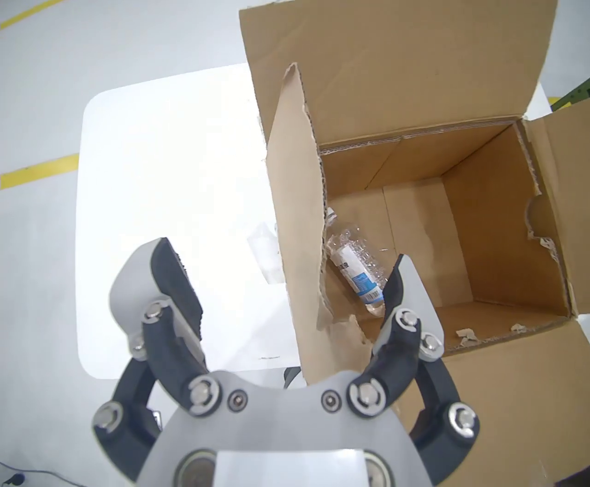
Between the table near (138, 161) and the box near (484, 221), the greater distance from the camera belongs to the table.
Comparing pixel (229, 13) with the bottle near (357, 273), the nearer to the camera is the bottle near (357, 273).
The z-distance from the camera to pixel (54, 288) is 1036 mm.
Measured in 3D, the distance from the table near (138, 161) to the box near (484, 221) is 613 mm.
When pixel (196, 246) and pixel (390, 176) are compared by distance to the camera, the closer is pixel (390, 176).
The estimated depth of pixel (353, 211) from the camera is 388 mm.
